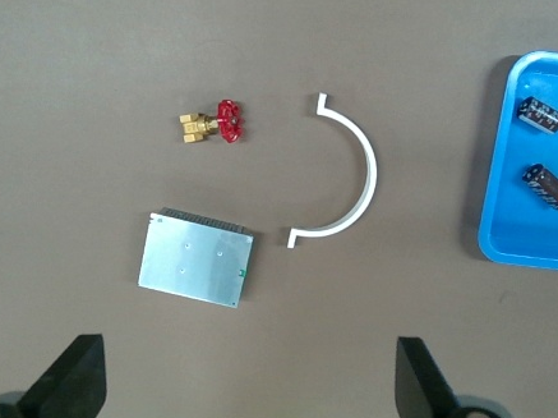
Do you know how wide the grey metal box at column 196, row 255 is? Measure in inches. about 5.1 inches
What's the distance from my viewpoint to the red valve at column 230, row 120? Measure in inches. about 23.0 inches
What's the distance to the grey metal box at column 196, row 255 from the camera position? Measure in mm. about 619 millimeters
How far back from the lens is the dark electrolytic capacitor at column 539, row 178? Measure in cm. about 61.0 centimeters
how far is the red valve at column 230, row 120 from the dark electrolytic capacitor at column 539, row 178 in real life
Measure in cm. about 38.7 centimeters
